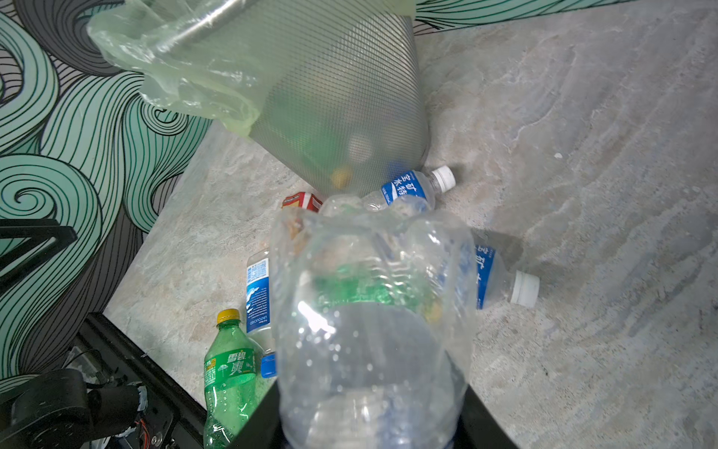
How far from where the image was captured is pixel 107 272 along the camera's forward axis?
1.970 ft

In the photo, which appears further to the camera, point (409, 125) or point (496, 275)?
point (409, 125)

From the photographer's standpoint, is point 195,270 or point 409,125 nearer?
point 409,125

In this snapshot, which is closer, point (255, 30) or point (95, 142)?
point (255, 30)

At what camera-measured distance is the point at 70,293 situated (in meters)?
0.55

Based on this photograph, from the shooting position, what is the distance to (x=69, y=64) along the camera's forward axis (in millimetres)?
505

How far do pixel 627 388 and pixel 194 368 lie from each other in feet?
1.83

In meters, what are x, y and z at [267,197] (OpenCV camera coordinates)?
(-0.200, -0.043, 0.501)

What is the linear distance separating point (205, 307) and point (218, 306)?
0.03m

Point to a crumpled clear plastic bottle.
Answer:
(369, 311)

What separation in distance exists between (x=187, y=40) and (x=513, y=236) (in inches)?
13.63

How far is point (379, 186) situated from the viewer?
1.163 feet

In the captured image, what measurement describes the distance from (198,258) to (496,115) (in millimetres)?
595

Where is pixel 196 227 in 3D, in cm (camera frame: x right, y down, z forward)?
(-37.8, 1.3, 55.2)

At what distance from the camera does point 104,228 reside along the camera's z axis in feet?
1.92

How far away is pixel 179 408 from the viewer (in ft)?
1.30

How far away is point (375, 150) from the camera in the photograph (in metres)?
0.30

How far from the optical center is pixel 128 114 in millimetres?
590
